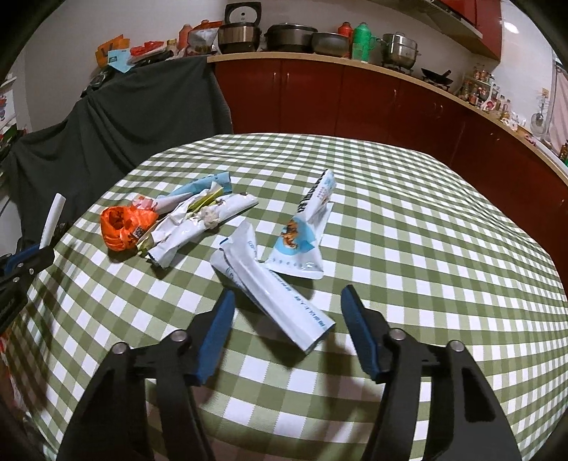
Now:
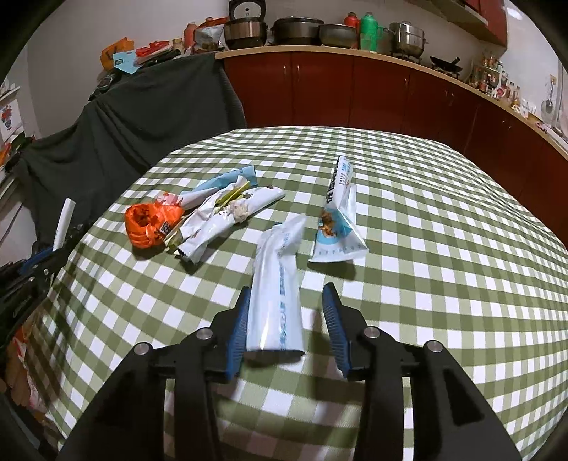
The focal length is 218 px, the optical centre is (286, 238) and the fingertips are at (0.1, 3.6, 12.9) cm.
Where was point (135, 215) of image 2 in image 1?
[110, 218]
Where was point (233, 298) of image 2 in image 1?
[200, 303]
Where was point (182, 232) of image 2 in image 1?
[153, 236]
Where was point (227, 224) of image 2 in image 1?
[197, 230]
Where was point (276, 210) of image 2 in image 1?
[247, 218]
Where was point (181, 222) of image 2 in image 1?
[154, 226]
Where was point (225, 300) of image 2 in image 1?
[191, 306]
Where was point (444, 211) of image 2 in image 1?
[423, 222]
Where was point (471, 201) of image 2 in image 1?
[452, 212]
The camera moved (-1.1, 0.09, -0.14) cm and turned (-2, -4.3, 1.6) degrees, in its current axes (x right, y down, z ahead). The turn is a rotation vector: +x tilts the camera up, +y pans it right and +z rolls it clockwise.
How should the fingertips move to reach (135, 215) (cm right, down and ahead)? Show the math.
Match in image 1: (110, 218)
Lens distortion: too large to triangulate
Depth by eye ~ 14.4 cm
Right of the camera ~ -12.2 cm
Down from the camera ~ -1.9 cm
From the fingertips = (right, down, depth) - fingertips = (-12.2, -1.9, 14.4) - (0.1, 3.6, 12.9) = (-12.3, -5.5, 1.5) cm
Between the fingers? no
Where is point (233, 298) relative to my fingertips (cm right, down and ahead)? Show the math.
Match in image 1: (200, 303)
Lens distortion: too large to triangulate
Depth by eye ~ 13.9 cm
Right of the camera ~ -3.6 cm
Down from the camera ~ 4.0 cm
From the fingertips = (right, down, depth) - fingertips = (-3.6, 4.0, 13.9) - (0.1, 3.6, 12.9) = (-3.7, 0.4, 1.0) cm
Between the fingers? maybe
